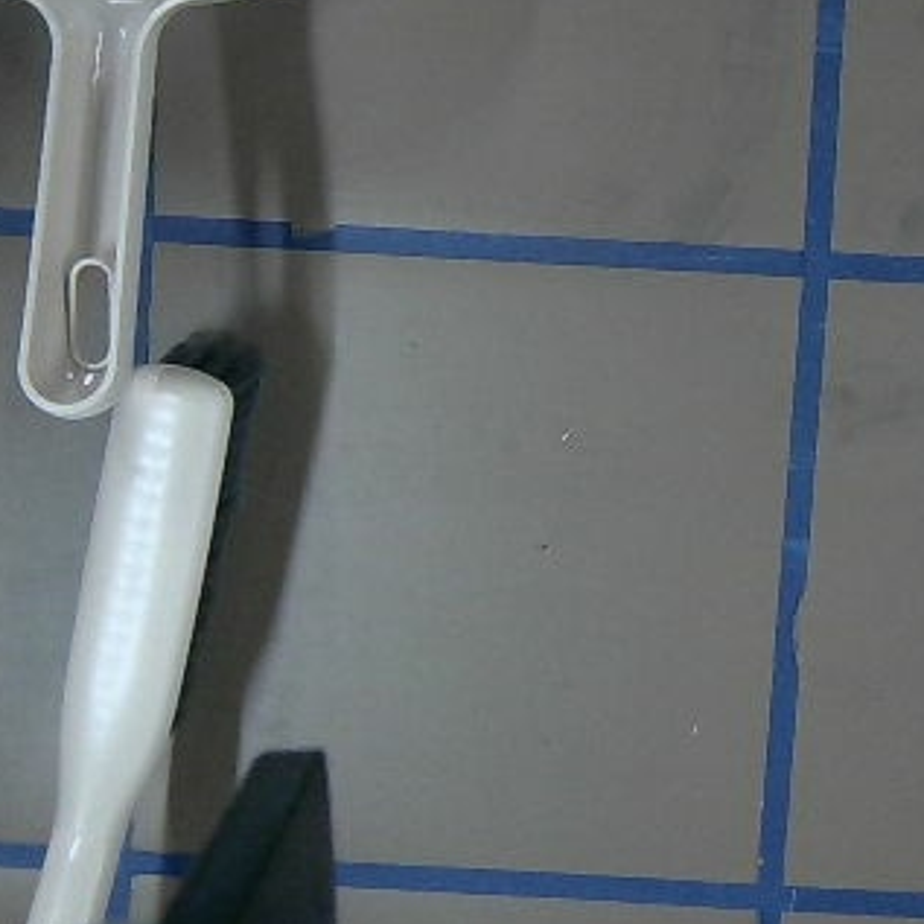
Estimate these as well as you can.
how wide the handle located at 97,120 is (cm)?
~3.0 centimetres

